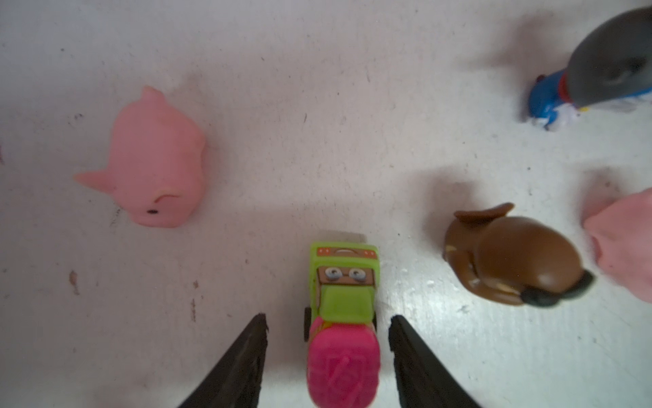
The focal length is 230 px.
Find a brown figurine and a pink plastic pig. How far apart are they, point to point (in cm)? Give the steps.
Brown figurine: at (510, 258), depth ≈ 7.1 cm
Pink plastic pig: at (152, 176), depth ≈ 8.2 cm
Offset in the image plane ≈ 12.3 cm
Depth offset = 8.2 - 7.1 = 1.1 cm
Straight-line distance = √(offset in the image plane² + depth offset²) = √(12.3² + 1.1²) = 12.3 cm
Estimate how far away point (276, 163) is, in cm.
10.5
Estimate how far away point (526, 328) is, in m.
0.108
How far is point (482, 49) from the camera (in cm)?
10.4
